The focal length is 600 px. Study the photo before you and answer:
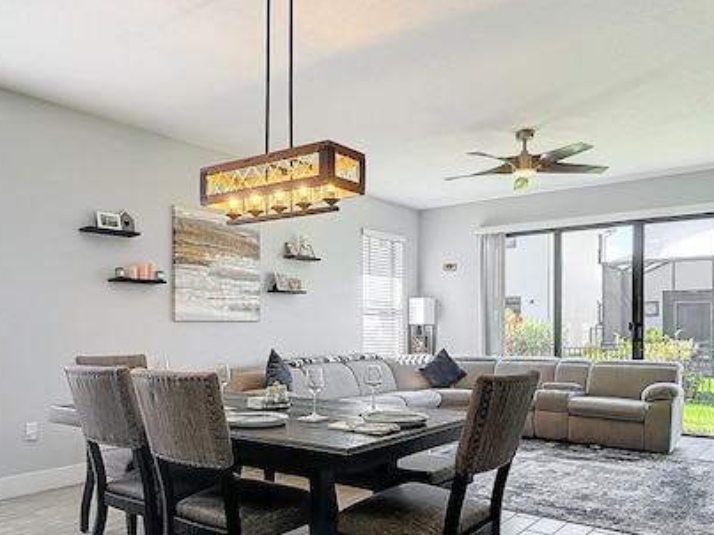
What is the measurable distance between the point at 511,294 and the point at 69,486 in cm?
562

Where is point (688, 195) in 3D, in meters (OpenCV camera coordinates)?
(3.60, -0.77, 6.64)

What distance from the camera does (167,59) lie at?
387 cm

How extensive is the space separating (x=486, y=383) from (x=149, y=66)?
308 centimetres

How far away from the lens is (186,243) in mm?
5451

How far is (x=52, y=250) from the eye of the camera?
4528 mm

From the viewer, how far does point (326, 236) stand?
23.2 ft

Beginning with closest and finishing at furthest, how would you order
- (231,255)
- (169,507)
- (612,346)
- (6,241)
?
(169,507) < (6,241) < (231,255) < (612,346)

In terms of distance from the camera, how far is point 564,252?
7.57 meters

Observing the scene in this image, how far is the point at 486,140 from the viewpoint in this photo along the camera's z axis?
218 inches

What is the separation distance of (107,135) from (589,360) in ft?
17.9

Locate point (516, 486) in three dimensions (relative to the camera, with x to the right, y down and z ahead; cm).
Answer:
(118, 163, 438)

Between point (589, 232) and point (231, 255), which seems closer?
point (231, 255)

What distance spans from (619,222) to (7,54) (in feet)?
20.3

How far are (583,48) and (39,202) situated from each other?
3.86m

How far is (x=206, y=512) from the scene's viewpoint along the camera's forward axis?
232 cm

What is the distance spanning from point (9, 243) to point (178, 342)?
1581 mm

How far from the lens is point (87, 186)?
15.7 ft

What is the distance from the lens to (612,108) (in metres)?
4.71

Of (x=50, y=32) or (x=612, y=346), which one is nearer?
(x=50, y=32)

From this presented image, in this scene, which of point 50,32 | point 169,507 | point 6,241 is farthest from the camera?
point 6,241

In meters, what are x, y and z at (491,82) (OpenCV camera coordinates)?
(0.92, -1.25, 4.22)

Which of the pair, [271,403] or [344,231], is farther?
[344,231]
